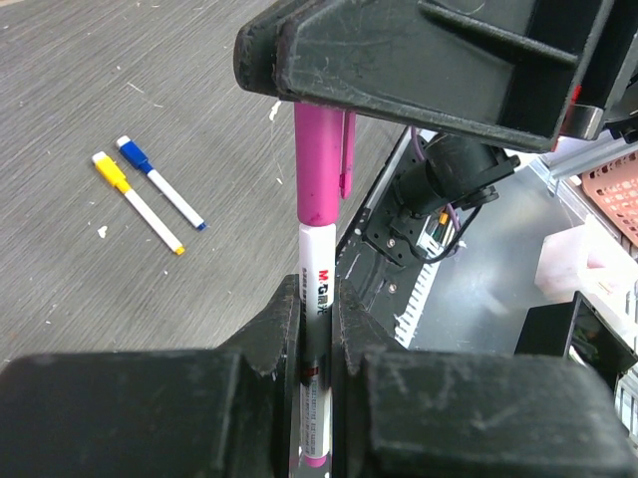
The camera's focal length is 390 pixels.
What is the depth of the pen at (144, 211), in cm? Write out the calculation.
True size ≈ 11.4 cm
Edges: (96, 154), (181, 254)
Size in the image = √((181 − 96)² + (254 − 154)²) = 131 px
Distance from the camera = focal length × true size / size in the image = 390 × 11.4 / 131 = 33.9 cm
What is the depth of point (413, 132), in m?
0.551
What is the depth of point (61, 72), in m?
0.356
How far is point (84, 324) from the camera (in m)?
0.311
